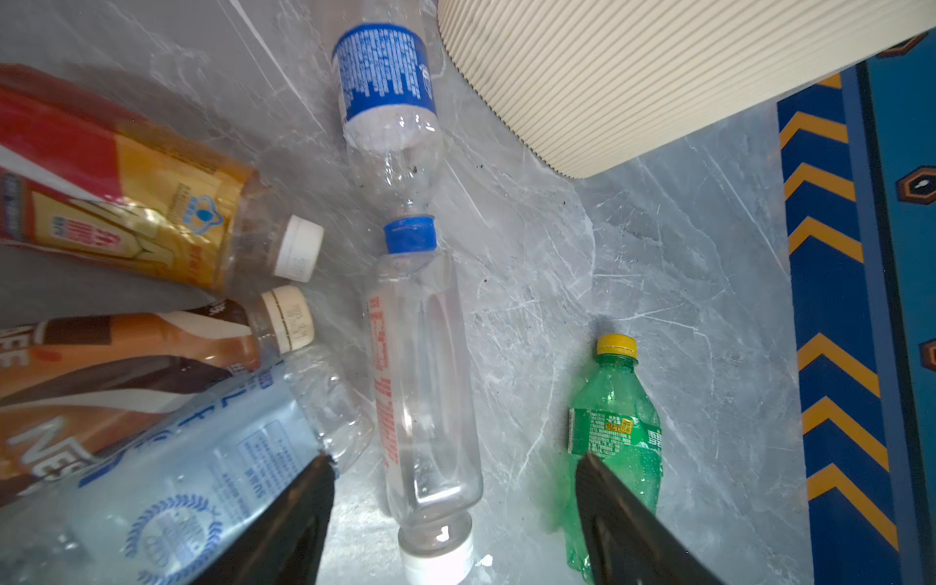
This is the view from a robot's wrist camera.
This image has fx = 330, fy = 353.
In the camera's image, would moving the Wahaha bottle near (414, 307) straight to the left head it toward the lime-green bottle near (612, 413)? no
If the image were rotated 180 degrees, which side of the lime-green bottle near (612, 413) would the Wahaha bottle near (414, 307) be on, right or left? right
